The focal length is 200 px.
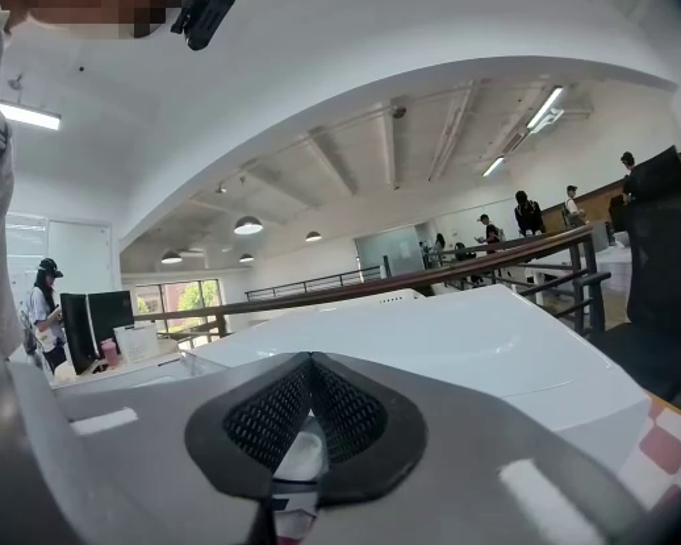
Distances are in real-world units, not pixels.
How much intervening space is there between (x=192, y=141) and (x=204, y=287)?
15.965 ft

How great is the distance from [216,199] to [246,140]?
385.9 cm

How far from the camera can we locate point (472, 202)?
4.991 metres

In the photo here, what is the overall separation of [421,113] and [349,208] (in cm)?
308.9

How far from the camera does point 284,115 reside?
107.0cm

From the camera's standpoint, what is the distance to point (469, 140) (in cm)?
388.9

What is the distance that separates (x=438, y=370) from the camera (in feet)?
0.444

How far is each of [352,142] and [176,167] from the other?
11.599ft

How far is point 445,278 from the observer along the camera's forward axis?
0.969 meters

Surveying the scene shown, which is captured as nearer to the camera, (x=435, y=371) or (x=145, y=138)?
(x=435, y=371)

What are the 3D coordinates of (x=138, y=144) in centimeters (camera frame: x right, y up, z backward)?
(-298.8, 189.3, -171.7)

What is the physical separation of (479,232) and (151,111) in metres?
7.425

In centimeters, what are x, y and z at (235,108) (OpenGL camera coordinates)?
(-82.8, 134.6, -118.2)

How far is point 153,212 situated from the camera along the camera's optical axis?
1625mm

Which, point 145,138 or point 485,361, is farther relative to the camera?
point 145,138

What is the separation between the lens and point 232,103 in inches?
46.83

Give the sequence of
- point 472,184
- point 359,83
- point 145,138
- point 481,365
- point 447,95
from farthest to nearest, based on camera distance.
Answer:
point 472,184 → point 447,95 → point 145,138 → point 359,83 → point 481,365

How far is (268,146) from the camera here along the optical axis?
4.228 ft

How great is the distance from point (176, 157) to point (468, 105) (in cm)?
449.5

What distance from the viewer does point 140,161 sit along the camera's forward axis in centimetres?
169.6

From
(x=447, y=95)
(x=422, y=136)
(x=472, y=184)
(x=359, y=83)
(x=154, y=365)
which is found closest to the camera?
(x=154, y=365)

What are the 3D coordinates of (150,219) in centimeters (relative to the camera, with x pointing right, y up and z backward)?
(-229.8, 61.1, -173.0)
